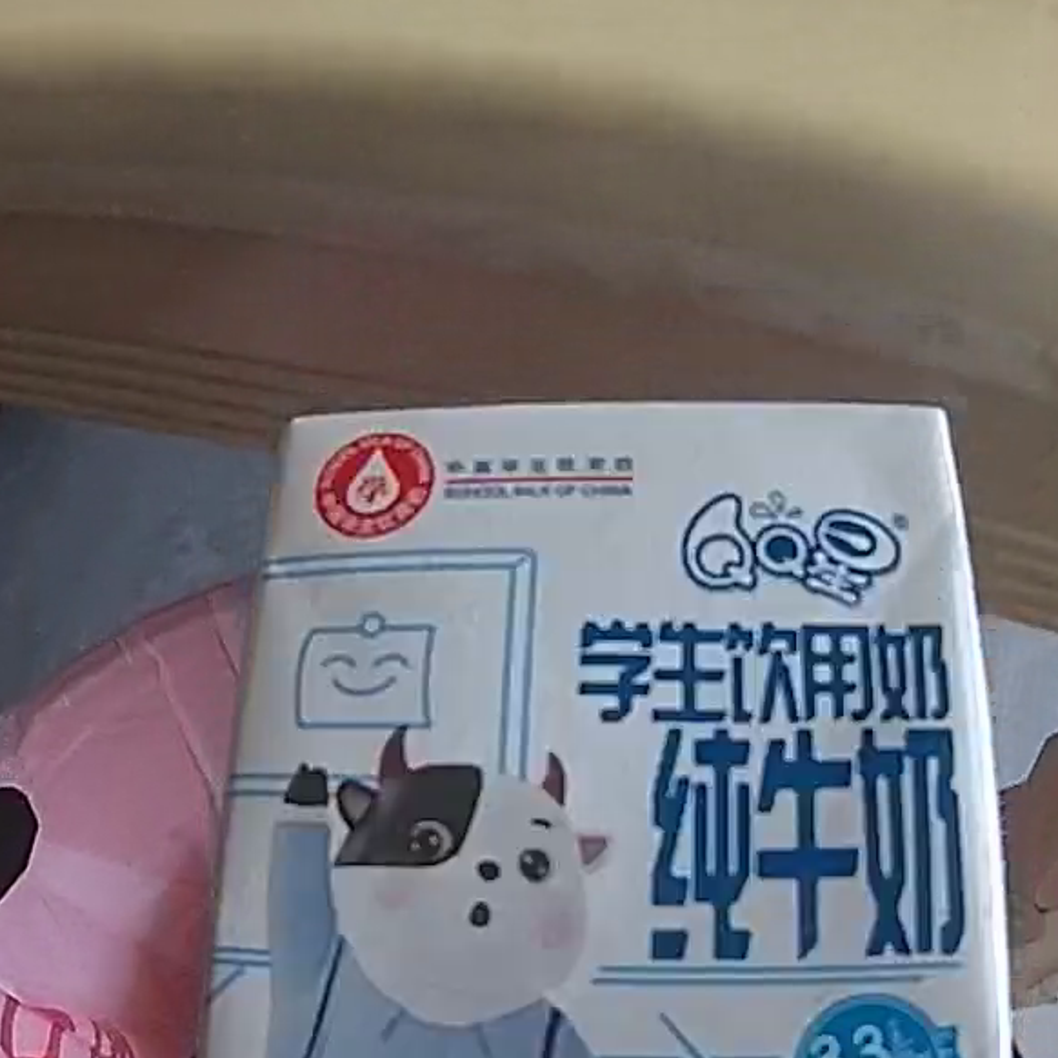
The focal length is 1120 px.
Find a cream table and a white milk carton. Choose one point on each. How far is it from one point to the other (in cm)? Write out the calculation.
Cream table: at (618, 9), depth ~ 13.4 cm
White milk carton: at (618, 900), depth ~ 8.4 cm
Difference across the image ~ 11.1 cm
Depth difference = 13.4 - 8.4 = 5.0 cm
Straight-line distance = sqrt(difference across the image**2 + depth difference**2) = sqrt(11.1**2 + 5.0**2) = 12.2 cm
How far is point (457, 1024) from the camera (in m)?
0.082
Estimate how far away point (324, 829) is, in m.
0.088
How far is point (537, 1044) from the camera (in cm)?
8.1
